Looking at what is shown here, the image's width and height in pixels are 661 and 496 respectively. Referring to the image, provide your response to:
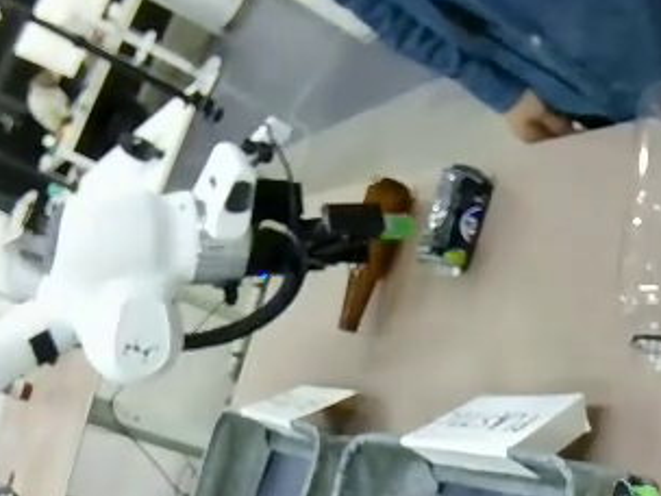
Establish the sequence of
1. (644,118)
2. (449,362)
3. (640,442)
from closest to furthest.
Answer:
1. (640,442)
2. (644,118)
3. (449,362)

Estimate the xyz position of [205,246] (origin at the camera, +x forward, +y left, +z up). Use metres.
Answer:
(0.664, 0.105, 0.002)

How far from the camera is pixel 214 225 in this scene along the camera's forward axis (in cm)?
66.5

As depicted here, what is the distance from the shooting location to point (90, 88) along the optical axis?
491.8 centimetres

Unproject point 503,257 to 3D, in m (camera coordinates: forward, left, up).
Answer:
(0.800, -0.177, -0.008)

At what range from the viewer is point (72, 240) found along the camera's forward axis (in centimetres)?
61.7

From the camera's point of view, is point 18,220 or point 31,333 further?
point 18,220

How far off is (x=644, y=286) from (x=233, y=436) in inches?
23.40

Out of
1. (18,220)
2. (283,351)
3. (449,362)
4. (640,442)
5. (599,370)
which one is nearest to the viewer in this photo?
(640,442)

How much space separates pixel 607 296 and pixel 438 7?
0.32 metres

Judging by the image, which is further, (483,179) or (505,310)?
(483,179)

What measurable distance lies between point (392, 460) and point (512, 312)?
7.28 inches

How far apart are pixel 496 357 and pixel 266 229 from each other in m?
0.25

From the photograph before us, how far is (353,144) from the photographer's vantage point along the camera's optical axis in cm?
316.8

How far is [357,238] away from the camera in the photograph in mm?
770

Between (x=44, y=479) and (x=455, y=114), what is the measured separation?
5.660ft

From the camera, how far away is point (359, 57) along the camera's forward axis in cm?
347.4

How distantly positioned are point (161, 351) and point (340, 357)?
0.40 meters

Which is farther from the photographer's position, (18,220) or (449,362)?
(18,220)

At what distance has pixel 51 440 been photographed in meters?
1.90

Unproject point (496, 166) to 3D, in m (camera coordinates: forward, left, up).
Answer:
(0.868, -0.184, 0.093)

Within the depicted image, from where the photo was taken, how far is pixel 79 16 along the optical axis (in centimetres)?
415.6

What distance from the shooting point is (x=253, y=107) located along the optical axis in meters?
4.37
